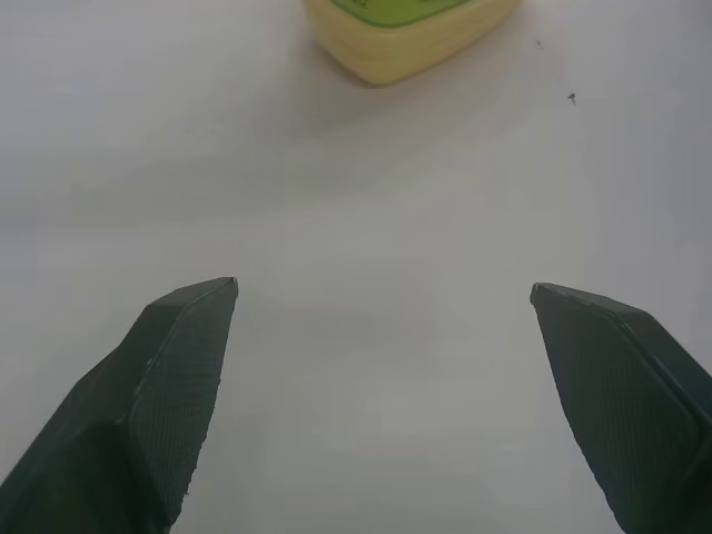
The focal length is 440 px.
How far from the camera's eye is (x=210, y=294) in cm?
8.6

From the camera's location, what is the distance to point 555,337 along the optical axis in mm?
91

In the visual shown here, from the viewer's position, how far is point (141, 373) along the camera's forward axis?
0.061m

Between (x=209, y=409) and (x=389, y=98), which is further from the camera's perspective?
(x=389, y=98)

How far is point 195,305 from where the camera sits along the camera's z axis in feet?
0.256

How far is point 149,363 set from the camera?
6.2 centimetres

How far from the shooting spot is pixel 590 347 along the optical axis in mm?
78

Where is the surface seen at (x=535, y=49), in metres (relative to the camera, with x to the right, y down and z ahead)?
(0.099, -0.121, 0.239)

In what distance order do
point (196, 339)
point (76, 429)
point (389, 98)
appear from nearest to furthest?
point (76, 429), point (196, 339), point (389, 98)

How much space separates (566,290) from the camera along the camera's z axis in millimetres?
88

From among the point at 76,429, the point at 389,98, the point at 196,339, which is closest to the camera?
the point at 76,429

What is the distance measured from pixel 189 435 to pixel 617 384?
0.071 metres

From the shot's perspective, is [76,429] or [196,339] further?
[196,339]

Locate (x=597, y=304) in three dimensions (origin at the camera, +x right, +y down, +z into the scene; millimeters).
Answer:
(43, 6, 76)

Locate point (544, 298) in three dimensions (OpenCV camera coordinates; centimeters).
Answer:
(4.0, 0.6, 9.3)

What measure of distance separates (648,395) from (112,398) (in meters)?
0.076

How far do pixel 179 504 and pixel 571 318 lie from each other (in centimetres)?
7.6

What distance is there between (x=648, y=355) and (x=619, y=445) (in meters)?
0.016

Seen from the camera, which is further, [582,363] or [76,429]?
[582,363]

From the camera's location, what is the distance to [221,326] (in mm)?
92

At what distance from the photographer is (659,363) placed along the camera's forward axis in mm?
63

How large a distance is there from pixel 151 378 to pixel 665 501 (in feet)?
0.244
